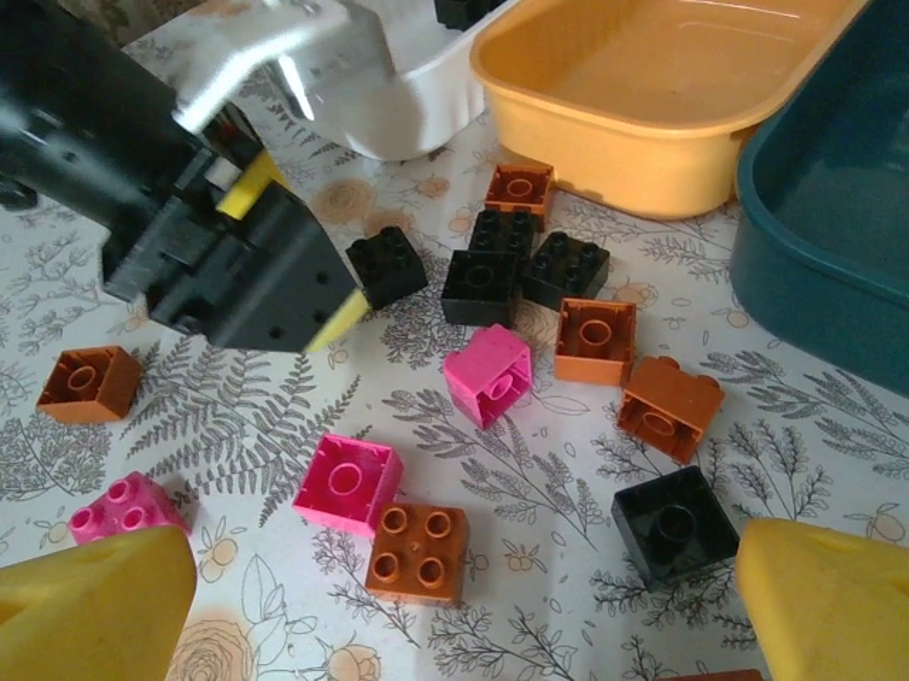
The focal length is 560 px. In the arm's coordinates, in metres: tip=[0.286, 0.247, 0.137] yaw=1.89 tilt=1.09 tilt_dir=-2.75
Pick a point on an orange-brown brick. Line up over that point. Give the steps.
Orange-brown brick: at (421, 539)
Spot straight below the gripper: (513, 656)
Gap right in the image ≈ -0.029 m
Gap up in the image ≈ 0.035 m
Image right, in the arm's axes = (cos(yaw), sin(yaw)) = (cos(1.89), sin(1.89)) = (-0.314, 0.949)
Image up, in the arm's axes = (-sin(yaw), cos(yaw)) = (-0.949, -0.314)
Move = gap right * image right + gap up * image up = -0.029 * (-0.314, 0.949) + 0.035 * (-0.949, -0.314) = (-0.024, -0.039) m
Goal = tip + move = (0.286, 0.247) + (-0.024, -0.039) = (0.262, 0.208) m
Length of the move = sqrt((-0.024)^2 + (-0.039)^2) = 0.046 m
Lined up before moving (within 0.02 m)? 0.046 >= 0.02, so no
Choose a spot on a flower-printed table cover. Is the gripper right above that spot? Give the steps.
Flower-printed table cover: at (806, 446)
Spot straight below the gripper: (513, 656)
Gap right in the image ≈ 0.120 m
Gap up in the image ≈ 0.068 m
Image right, in the arm's axes = (cos(yaw), sin(yaw)) = (cos(1.89), sin(1.89)) = (-0.314, 0.949)
Image up, in the arm's axes = (-sin(yaw), cos(yaw)) = (-0.949, -0.314)
Move = gap right * image right + gap up * image up = 0.120 * (-0.314, 0.949) + 0.068 * (-0.949, -0.314) = (-0.102, 0.093) m
Goal = tip + move = (0.286, 0.247) + (-0.102, 0.093) = (0.184, 0.340) m
Length of the move = sqrt((-0.102)^2 + 0.093^2) = 0.138 m
Lined up (within 0.02 m)? 0.138 >= 0.02, so no
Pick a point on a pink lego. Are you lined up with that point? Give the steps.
Pink lego: at (487, 375)
Spot straight below the gripper: (513, 656)
Gap right in the image ≈ -0.001 m
Gap up in the image ≈ 0.093 m
Image right, in the arm's axes = (cos(yaw), sin(yaw)) = (cos(1.89), sin(1.89)) = (-0.314, 0.949)
Image up, in the arm's axes = (-sin(yaw), cos(yaw)) = (-0.949, -0.314)
Move = gap right * image right + gap up * image up = -0.001 * (-0.314, 0.949) + 0.093 * (-0.949, -0.314) = (-0.088, -0.030) m
Goal = tip + move = (0.286, 0.247) + (-0.088, -0.030) = (0.198, 0.217) m
Length of the move = sqrt((-0.088)^2 + (-0.030)^2) = 0.093 m
Lined up (within 0.02 m)? 0.093 >= 0.02, so no
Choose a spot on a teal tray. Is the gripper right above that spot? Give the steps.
Teal tray: at (818, 268)
Spot straight below the gripper: (513, 656)
Gap right in the image ≈ 0.118 m
Gap up in the image ≈ 0.104 m
Image right, in the arm's axes = (cos(yaw), sin(yaw)) = (cos(1.89), sin(1.89)) = (-0.314, 0.949)
Image up, in the arm's axes = (-sin(yaw), cos(yaw)) = (-0.949, -0.314)
Move = gap right * image right + gap up * image up = 0.118 * (-0.314, 0.949) + 0.104 * (-0.949, -0.314) = (-0.136, 0.079) m
Goal = tip + move = (0.286, 0.247) + (-0.136, 0.079) = (0.150, 0.326) m
Length of the move = sqrt((-0.136)^2 + 0.079^2) = 0.157 m
Lined up (within 0.02 m)? 0.157 >= 0.02, so no
